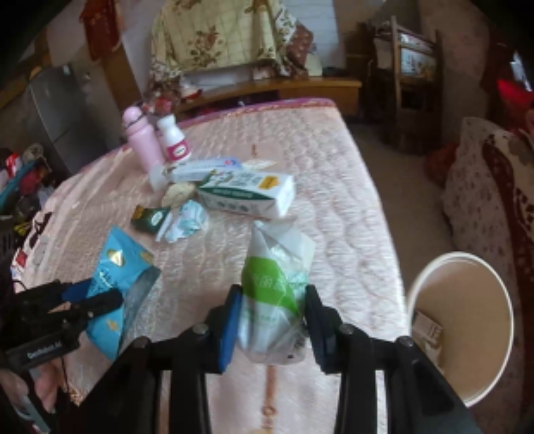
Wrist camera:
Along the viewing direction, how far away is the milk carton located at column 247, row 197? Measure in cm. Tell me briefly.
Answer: I'd estimate 22.8 cm.
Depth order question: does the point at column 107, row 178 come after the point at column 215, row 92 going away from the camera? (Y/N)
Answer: N
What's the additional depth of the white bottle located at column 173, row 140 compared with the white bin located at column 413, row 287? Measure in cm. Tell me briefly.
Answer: Roughly 13.0 cm.
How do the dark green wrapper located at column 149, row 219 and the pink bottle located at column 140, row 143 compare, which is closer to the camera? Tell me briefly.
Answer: It looks like the dark green wrapper is nearer.
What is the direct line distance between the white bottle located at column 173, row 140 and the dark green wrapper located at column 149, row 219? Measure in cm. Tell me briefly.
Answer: The distance is about 20.7 cm.
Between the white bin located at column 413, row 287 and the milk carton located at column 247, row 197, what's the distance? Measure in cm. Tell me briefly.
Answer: About 26.2 cm, straight-line.
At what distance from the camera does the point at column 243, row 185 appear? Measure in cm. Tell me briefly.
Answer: About 23.4 cm from the camera.
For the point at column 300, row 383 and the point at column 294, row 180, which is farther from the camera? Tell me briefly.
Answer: The point at column 294, row 180 is farther.
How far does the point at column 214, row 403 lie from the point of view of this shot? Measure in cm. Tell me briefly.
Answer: Its depth is about 12.7 cm.
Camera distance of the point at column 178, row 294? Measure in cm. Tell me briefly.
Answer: I'd say 20.2 cm.
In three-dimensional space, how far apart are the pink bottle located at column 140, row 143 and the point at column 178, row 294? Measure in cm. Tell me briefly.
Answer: Best guess: 36.0 cm.
